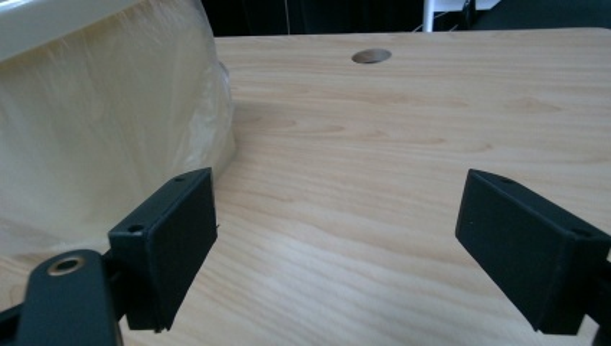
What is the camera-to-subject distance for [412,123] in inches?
10.72

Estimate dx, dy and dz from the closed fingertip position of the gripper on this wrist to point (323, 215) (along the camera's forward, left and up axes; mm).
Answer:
(97, -3, -22)

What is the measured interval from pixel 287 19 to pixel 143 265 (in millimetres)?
1672

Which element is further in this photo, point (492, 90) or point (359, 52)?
point (359, 52)

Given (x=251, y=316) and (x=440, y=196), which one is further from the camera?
(x=440, y=196)

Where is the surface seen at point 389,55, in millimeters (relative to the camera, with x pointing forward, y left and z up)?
(394, -107, 148)

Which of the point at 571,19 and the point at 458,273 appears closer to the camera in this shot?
the point at 458,273

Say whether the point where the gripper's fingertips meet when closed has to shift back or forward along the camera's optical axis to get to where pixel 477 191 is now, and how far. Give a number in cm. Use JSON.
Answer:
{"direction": "back", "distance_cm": 2.3}

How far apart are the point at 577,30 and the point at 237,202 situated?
1.368 feet

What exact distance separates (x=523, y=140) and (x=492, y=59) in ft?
0.487

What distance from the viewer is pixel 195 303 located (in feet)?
0.580

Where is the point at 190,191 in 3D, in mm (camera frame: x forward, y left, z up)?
(81, 29, -5)

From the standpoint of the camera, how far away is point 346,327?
0.499ft

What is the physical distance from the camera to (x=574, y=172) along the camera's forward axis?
20.0 centimetres

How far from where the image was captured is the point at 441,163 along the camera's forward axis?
0.747 ft

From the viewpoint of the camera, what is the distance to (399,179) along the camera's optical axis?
0.222m

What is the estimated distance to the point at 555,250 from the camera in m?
0.064

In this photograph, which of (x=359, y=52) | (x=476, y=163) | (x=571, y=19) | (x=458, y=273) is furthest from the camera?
(x=571, y=19)

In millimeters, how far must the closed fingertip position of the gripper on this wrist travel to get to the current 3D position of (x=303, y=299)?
83

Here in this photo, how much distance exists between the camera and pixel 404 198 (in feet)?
0.684

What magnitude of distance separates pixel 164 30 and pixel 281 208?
13.3 centimetres

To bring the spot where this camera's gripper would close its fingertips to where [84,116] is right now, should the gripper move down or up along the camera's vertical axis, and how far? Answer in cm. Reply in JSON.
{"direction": "up", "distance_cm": 3.5}

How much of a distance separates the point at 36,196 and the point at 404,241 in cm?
19.8

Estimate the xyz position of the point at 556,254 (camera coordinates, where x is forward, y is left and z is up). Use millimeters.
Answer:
(64, -52, -17)

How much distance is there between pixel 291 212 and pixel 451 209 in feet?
0.338

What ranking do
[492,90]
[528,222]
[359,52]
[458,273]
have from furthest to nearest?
[359,52], [492,90], [458,273], [528,222]

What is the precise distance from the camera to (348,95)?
1.078ft
